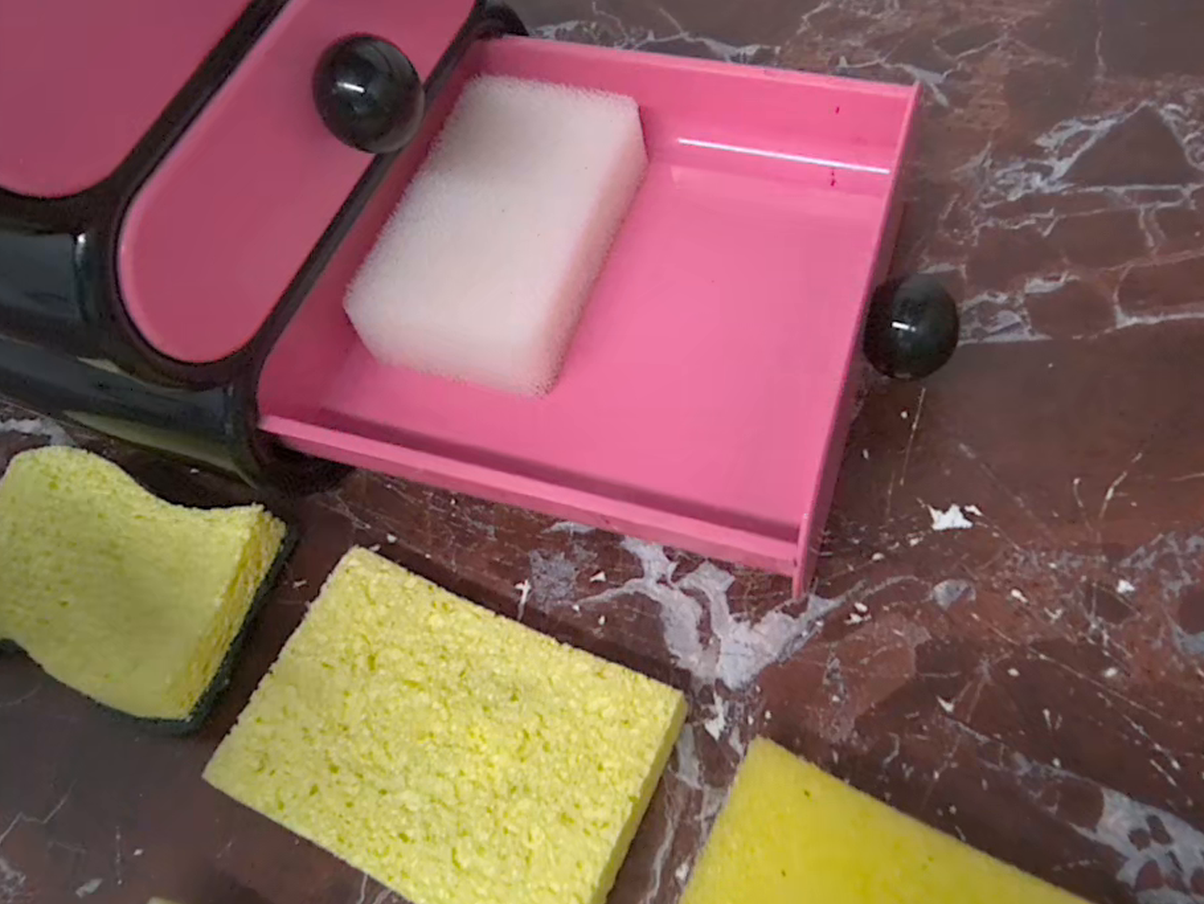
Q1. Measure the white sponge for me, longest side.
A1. roughly 115 mm

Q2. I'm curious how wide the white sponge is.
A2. roughly 74 mm

